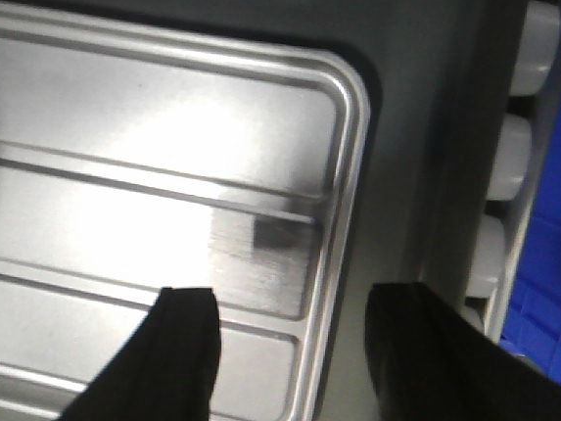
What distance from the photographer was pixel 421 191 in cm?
16.2

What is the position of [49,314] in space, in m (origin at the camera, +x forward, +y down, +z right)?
(0.183, 0.038, -0.085)

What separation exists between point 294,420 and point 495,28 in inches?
5.91

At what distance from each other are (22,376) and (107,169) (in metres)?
0.090

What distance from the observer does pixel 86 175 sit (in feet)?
0.554

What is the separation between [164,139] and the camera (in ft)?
0.530

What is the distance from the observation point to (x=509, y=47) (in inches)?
5.77

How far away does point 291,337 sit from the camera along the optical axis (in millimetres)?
174

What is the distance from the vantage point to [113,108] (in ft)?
0.526

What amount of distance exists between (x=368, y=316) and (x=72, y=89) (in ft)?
0.392

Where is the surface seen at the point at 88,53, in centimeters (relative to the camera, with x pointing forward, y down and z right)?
(15.7, -5.1, -6.3)

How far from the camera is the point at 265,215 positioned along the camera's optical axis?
16.4 centimetres

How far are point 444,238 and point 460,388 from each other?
0.310 feet

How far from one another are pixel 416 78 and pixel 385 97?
0.011 m

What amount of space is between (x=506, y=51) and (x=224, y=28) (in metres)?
0.087

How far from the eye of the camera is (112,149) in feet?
0.541

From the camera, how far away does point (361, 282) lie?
17.2 cm

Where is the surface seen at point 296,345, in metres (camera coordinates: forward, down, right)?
(0.175, 0.048, 0.006)
